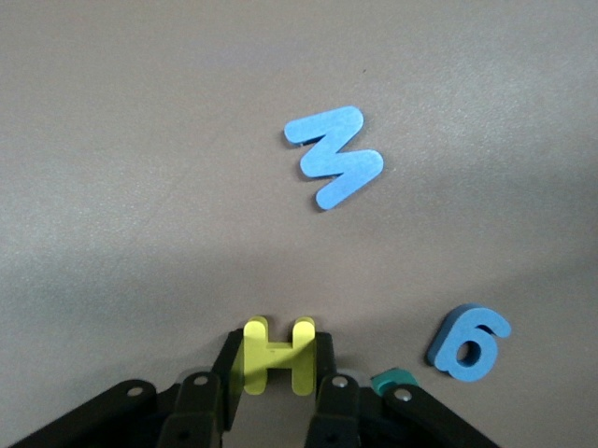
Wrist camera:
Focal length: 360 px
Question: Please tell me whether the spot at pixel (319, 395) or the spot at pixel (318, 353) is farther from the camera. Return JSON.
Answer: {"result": "spot at pixel (318, 353)"}

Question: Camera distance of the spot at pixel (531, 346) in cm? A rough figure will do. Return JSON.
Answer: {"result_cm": 16}

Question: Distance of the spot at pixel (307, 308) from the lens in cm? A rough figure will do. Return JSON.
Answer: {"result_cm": 16}

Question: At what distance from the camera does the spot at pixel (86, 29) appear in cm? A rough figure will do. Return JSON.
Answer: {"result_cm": 15}

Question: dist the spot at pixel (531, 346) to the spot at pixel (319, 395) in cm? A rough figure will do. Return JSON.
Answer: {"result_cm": 11}

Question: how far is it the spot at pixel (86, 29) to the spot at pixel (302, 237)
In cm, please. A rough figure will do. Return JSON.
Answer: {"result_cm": 13}

